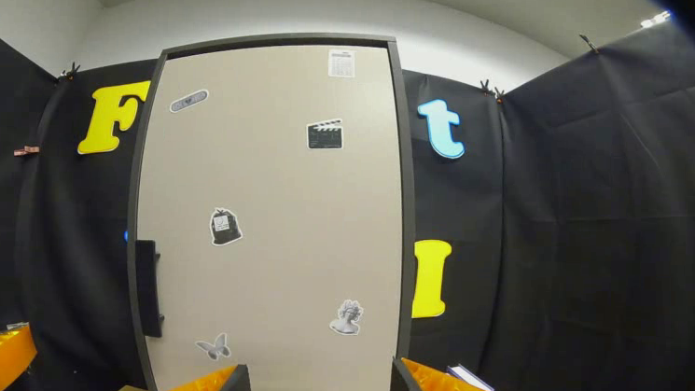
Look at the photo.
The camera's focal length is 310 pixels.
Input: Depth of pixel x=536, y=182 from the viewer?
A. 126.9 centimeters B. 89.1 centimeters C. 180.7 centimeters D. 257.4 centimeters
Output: B
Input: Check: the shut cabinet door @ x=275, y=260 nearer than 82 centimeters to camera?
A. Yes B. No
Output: A
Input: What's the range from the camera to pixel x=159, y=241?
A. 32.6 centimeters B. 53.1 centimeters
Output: A
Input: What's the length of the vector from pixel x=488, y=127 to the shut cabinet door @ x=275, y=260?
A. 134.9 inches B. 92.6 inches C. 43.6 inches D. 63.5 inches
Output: C
